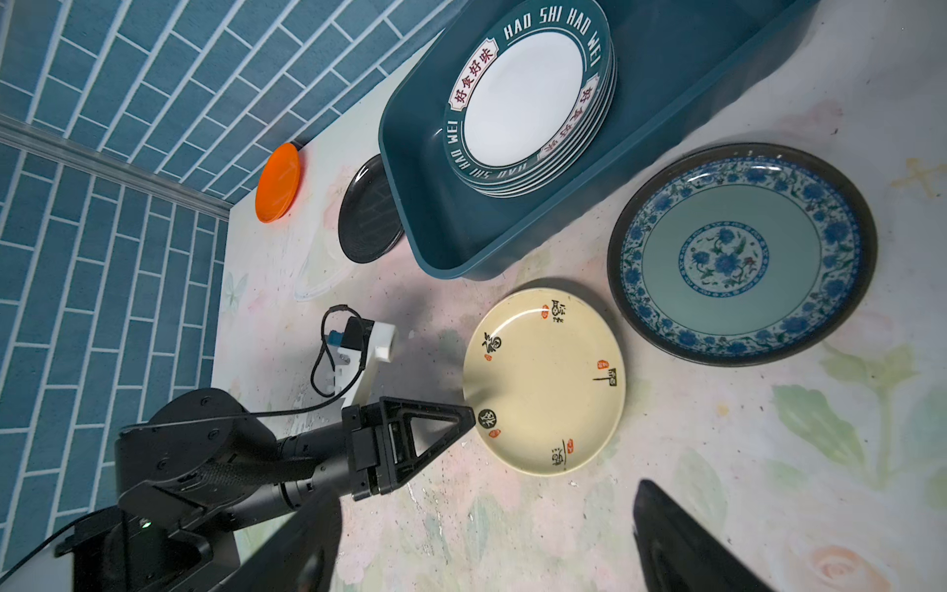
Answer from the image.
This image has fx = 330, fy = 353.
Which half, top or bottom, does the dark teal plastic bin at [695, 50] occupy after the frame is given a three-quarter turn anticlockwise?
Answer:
bottom
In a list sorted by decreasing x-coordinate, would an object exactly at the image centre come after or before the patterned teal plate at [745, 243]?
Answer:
after
